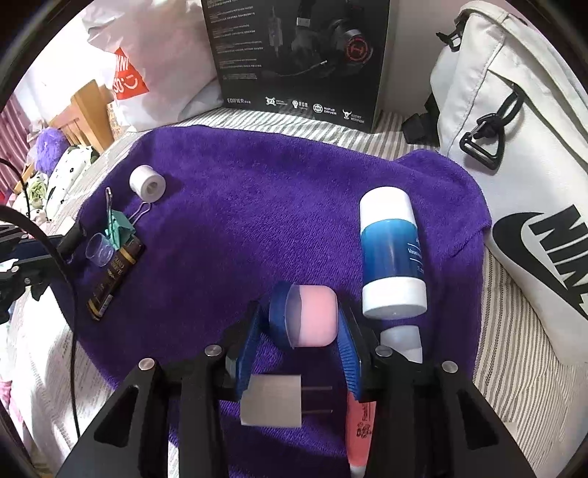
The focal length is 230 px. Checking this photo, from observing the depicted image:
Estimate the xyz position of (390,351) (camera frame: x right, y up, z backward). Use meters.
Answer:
(0.035, -0.038, -0.075)

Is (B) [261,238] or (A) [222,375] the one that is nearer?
(A) [222,375]

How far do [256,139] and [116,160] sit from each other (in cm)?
26.8

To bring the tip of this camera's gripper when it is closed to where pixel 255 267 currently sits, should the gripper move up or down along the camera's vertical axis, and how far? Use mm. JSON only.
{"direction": "up", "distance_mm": 25}

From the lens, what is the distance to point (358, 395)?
0.066 meters

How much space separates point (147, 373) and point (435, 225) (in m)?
0.179

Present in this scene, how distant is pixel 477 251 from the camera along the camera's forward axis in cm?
10.8

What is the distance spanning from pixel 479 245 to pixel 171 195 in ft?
0.817

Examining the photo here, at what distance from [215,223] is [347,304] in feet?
0.372

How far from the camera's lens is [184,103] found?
0.239m

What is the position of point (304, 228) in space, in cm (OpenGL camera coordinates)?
(0.4, 1.5, -15.7)

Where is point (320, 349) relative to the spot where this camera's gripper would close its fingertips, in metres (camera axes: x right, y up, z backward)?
(0.011, -0.019, 0.011)

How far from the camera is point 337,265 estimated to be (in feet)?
0.465

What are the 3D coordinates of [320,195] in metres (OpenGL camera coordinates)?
(0.016, 0.041, -0.166)

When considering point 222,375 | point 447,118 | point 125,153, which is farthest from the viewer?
point 125,153

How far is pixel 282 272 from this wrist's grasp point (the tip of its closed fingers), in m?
0.028

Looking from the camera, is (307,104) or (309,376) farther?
(307,104)

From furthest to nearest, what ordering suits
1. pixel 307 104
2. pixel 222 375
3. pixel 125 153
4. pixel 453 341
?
pixel 125 153, pixel 307 104, pixel 453 341, pixel 222 375

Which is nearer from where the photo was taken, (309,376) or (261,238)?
(309,376)

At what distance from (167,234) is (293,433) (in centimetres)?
16.9

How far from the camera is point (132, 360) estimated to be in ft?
0.373

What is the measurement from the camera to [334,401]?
0.103 meters

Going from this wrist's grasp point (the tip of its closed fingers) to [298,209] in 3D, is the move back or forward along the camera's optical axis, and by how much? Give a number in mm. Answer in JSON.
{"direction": "forward", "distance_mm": 35}

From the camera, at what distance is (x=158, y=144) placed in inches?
7.70

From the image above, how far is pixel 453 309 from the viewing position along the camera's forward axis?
10.7 centimetres

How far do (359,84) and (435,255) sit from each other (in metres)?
0.178

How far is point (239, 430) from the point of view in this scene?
0.311 ft
